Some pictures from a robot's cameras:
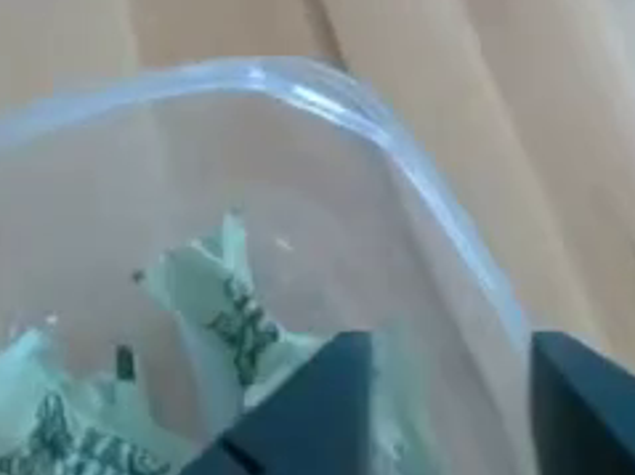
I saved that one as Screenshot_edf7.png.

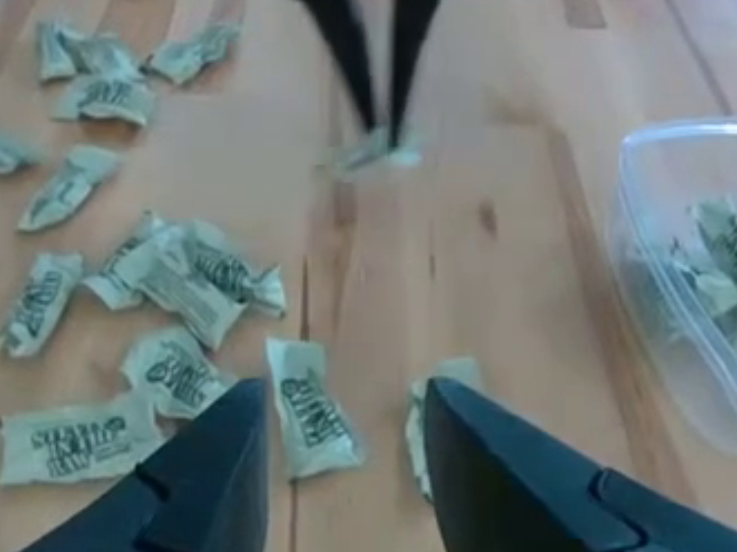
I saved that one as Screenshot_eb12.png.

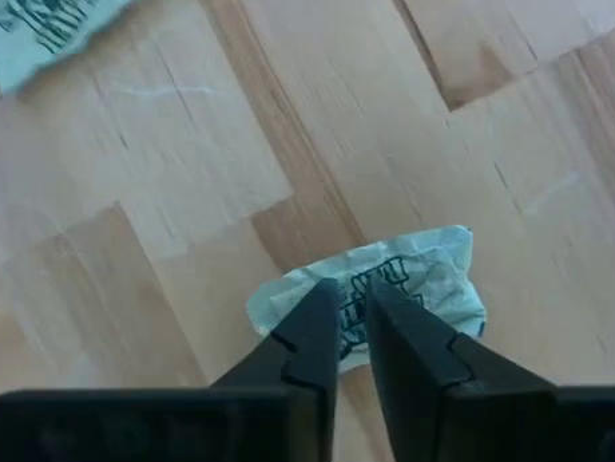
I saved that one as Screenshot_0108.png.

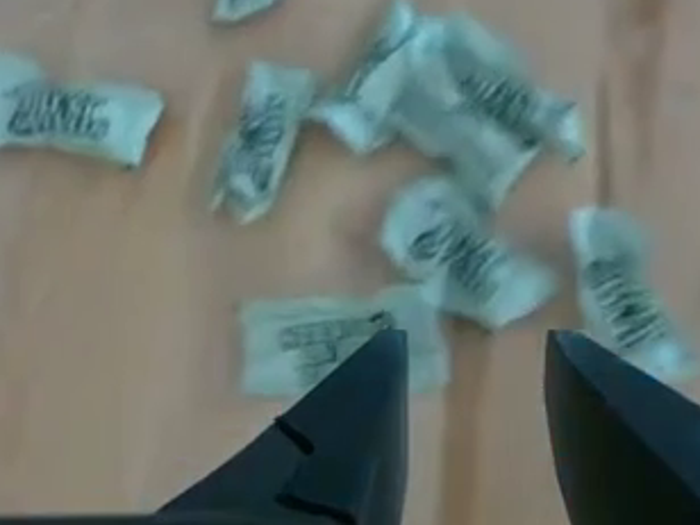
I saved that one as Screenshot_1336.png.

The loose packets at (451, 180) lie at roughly 0.22 m from the camera.
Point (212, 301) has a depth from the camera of 0.22 m.
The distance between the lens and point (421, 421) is 0.21 m.
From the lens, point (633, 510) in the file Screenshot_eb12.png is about 0.07 m away.
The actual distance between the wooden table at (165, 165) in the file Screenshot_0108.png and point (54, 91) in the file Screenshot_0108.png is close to 0.04 m.
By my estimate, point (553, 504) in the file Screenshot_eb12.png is 0.07 m from the camera.
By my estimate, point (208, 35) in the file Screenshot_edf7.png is 0.22 m from the camera.
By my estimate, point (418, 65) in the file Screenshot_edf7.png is 0.23 m from the camera.
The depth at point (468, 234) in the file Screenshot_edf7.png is 0.20 m.
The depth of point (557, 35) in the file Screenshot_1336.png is 0.24 m.
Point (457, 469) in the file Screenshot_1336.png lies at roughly 0.21 m from the camera.
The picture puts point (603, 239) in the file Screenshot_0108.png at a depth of 0.10 m.
